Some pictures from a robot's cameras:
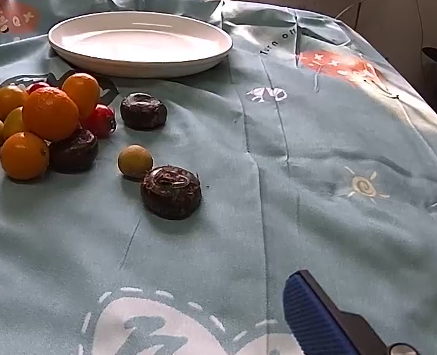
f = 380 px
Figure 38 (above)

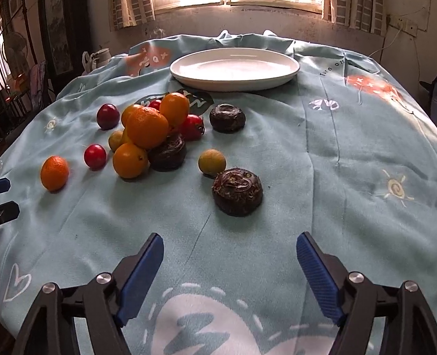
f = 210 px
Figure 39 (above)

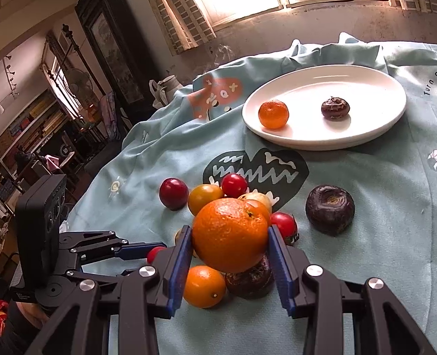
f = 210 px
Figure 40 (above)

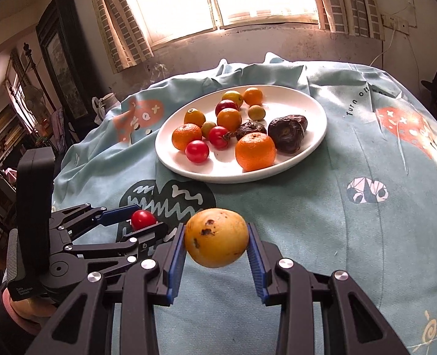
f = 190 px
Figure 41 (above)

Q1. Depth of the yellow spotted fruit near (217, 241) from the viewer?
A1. 0.098 metres

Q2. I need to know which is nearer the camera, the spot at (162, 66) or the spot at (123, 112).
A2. the spot at (123, 112)

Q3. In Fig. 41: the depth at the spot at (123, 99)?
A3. 1.333 metres

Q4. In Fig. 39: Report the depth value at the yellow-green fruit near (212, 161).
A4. 0.197 metres

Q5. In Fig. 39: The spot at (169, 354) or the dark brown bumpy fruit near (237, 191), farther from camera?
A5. the dark brown bumpy fruit near (237, 191)

